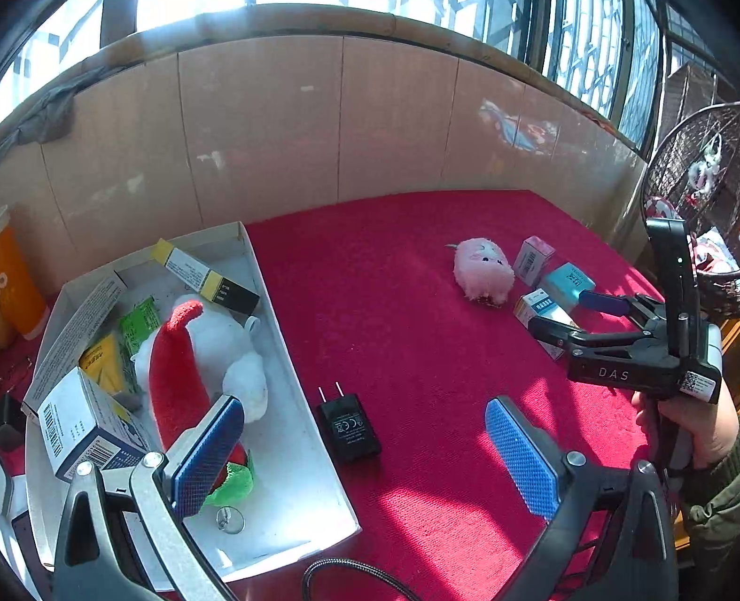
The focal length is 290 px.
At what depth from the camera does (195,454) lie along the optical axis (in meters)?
0.07

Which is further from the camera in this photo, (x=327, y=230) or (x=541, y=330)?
(x=327, y=230)

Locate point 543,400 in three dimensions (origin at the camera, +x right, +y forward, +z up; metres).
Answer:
(0.149, 0.204, -0.083)

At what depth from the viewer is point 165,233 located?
11.88 inches

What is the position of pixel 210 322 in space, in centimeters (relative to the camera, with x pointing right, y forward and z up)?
(-10.9, 17.8, -1.4)

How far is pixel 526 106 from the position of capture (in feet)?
1.43

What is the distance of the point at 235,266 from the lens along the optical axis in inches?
11.32

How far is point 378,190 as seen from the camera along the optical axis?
0.43m

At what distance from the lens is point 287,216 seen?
375mm

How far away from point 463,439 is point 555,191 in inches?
32.21

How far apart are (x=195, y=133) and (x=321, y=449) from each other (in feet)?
1.12

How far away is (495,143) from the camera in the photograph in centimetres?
47.0

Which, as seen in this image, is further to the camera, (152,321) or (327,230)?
(327,230)

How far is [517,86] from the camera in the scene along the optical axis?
395 mm

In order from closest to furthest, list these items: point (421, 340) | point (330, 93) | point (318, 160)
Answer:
point (421, 340) → point (330, 93) → point (318, 160)

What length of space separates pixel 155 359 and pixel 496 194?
57.2 cm

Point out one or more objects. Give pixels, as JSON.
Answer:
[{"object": "wire fan", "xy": [697, 182]}]

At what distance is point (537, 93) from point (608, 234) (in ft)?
4.55
